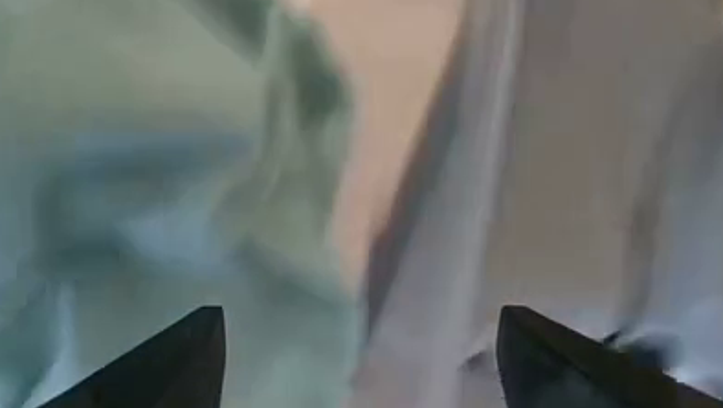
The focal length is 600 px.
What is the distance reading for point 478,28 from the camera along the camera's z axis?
1.311 feet

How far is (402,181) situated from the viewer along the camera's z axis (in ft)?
1.258

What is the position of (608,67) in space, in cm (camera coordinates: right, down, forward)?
(18.9, -10.5, 48.0)

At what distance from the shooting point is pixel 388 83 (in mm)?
367

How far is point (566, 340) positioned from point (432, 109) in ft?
1.012

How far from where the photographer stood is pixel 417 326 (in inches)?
15.90

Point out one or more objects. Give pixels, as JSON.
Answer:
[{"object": "pale green towel", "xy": [72, 173]}, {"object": "white towel", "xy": [678, 192]}]

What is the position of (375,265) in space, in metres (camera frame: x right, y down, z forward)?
(0.008, 0.039, 0.379)

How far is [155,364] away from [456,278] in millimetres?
354

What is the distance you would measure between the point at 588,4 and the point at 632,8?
5.1cm

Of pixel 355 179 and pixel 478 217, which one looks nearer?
pixel 355 179

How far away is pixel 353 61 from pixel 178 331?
0.923ft

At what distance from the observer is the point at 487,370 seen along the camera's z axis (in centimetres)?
45.0

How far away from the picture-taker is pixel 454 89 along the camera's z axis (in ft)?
1.301

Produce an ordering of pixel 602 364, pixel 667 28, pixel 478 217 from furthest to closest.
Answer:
1. pixel 667 28
2. pixel 478 217
3. pixel 602 364

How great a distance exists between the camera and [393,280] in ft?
1.273

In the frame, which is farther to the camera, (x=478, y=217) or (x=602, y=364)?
(x=478, y=217)

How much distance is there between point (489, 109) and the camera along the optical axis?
0.413 m
